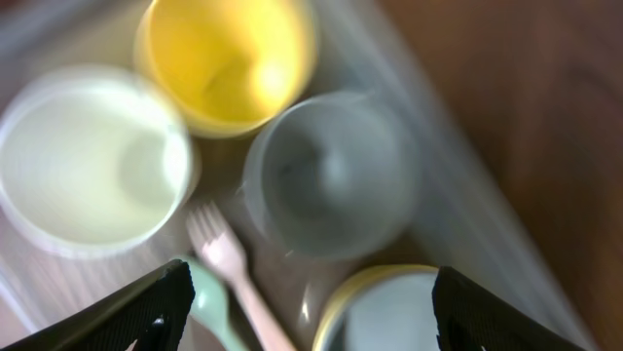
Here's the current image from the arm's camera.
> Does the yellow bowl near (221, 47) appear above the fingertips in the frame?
Yes.
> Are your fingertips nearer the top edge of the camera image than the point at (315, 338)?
Yes.
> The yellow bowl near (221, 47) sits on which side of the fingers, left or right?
The yellow bowl near (221, 47)? left.
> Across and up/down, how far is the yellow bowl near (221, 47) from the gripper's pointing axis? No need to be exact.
Go 5 cm to the left and 6 cm up.
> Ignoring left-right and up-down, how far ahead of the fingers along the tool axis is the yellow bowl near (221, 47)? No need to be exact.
Roughly 13 cm.
